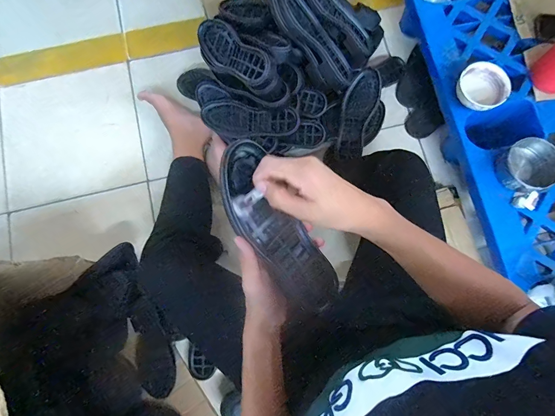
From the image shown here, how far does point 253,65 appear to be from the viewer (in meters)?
0.66

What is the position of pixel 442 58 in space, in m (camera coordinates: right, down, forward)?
(0.439, -0.401, 0.820)

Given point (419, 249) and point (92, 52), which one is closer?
point (419, 249)

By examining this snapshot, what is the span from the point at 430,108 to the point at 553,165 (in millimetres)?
336

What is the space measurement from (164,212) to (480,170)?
781mm

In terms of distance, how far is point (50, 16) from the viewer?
1.00m

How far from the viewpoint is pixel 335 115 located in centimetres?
81.5

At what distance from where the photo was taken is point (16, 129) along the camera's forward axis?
92.7 cm

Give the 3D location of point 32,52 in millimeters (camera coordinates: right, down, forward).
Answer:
(-773, -491, 970)

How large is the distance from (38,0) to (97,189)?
2.279 feet

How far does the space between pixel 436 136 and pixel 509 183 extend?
24.8 centimetres

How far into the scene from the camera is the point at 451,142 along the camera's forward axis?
81.9 centimetres

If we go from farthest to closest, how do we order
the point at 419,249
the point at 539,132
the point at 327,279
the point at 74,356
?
the point at 539,132
the point at 74,356
the point at 327,279
the point at 419,249

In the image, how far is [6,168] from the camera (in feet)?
2.99

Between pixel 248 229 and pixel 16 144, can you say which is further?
pixel 16 144

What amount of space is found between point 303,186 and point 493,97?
72.9cm

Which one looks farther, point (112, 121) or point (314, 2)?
point (112, 121)

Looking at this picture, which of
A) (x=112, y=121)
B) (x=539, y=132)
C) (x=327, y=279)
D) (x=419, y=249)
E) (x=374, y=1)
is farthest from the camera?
(x=374, y=1)

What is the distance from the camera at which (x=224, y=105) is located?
0.79m

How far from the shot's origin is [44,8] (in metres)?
1.00

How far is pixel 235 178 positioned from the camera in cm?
36.7

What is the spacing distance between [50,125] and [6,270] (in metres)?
0.61

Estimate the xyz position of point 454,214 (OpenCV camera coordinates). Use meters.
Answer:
(0.477, 0.018, 0.828)
